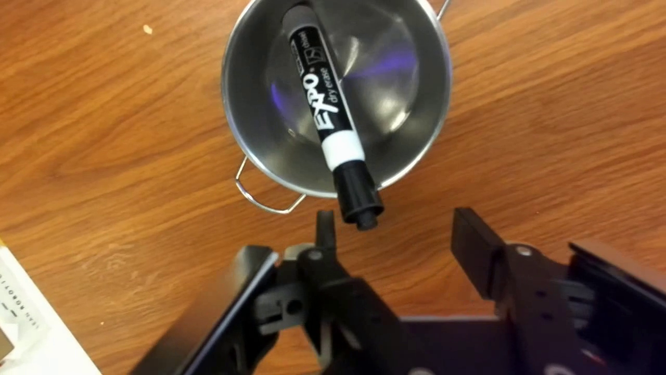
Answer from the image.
- How far does the camera sit from point (503, 70), in cm? Tell me briefly.
- 21.9 centimetres.
- Locate the slim black white-banded EXPO marker and estimate the distance from the camera (cm).
- (327, 101), 17.9 centimetres
- Depth of point (475, 158) from the viewer, in cm? Tell me briefly.
- Maybe 23.8 centimetres.
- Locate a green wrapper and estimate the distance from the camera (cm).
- I can't answer that: there isn't a green wrapper in the photo.
